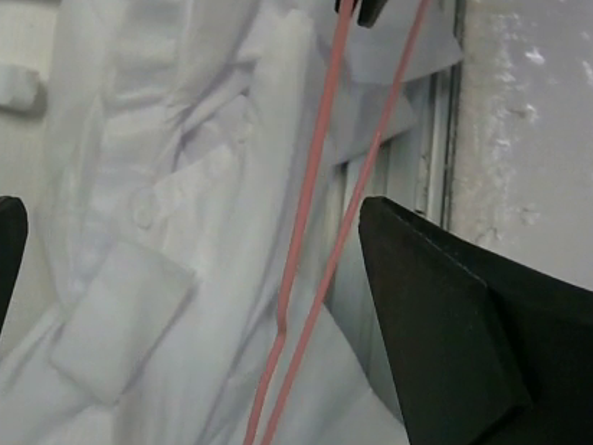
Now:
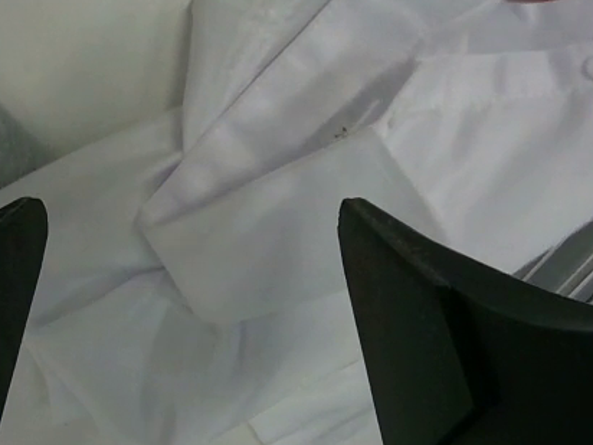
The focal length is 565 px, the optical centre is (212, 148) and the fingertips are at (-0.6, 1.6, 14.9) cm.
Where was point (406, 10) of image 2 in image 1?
[131, 167]
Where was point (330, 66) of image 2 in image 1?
[111, 217]
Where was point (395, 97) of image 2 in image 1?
[156, 214]
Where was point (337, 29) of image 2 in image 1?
[103, 196]
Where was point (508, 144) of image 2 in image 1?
[223, 201]
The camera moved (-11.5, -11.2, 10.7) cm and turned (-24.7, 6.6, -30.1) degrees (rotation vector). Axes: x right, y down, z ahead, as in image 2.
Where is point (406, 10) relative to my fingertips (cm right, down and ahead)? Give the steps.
Match in image 1: (131, 167)
Lens distortion: small
With the camera's turn undone = (131, 167) rotated by (24.7, -6.6, 30.1) degrees = (124, -150)
Disparity in x = 124 - 406 = -282 px
Pixels from centre = 124 - 212 = -88 px
Depth = (focal length * move right - pixels from centre * move ahead) / disparity = (565 * (-11.5) - (-88) * 10.7) / (-282) = (-6497.5 - (-941.6)) / (-282) = -5555.9 / (-282) = 19.7 cm
Right of the camera = (x - centre x) * depth / focal length = (406 - 212) * 19.7 / 565 = 6.8 cm
Down from the camera = (y - centre y) * depth / focal length = (10 - 148) * 19.7 / 565 = -4.8 cm
From the fingertips = (right, down, depth) - fingertips = (6.8, -4.8, 19.7) - (-0.6, 1.6, 14.9) = (7.4, -6.4, 4.8) cm
Between the fingers? no
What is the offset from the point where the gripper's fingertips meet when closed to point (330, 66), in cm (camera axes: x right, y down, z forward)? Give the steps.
Match in image 1: (111, 217)
Lens distortion: small
With the camera's turn undone = (111, 217) rotated by (24.7, -6.6, 30.1) degrees = (80, -109)
Disparity in x = 80 - 330 = -250 px
Pixels from centre = 80 - 212 = -132 px
Depth = (focal length * move right - pixels from centre * move ahead) / disparity = (565 * (-11.5) - (-132) * 10.7) / (-250) = (-6497.5 - (-1412.4)) / (-250) = -5085.1 / (-250) = 20.3 cm
Right of the camera = (x - centre x) * depth / focal length = (330 - 212) * 20.3 / 565 = 4.2 cm
Down from the camera = (y - centre y) * depth / focal length = (66 - 148) * 20.3 / 565 = -2.9 cm
From the fingertips = (right, down, depth) - fingertips = (4.2, -2.9, 20.3) - (-0.6, 1.6, 14.9) = (4.8, -4.5, 5.4) cm
Between the fingers? no
